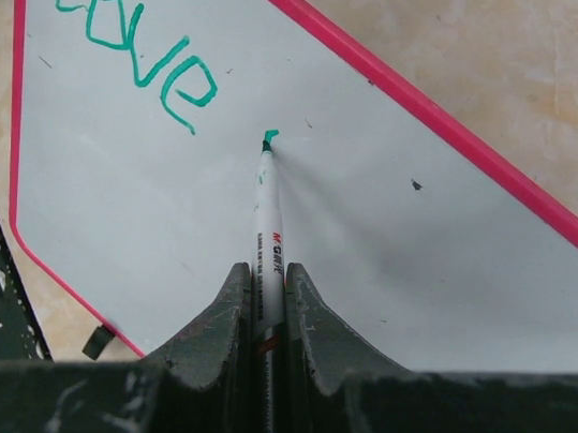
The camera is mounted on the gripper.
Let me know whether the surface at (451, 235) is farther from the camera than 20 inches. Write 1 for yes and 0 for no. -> 0
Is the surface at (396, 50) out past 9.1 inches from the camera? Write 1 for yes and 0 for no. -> 1
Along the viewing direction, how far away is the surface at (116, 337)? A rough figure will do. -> ~14 inches.
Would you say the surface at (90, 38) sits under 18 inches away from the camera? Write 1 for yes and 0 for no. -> 1
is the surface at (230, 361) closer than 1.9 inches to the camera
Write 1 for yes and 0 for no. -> 0
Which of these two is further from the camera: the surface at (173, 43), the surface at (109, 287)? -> The surface at (109, 287).
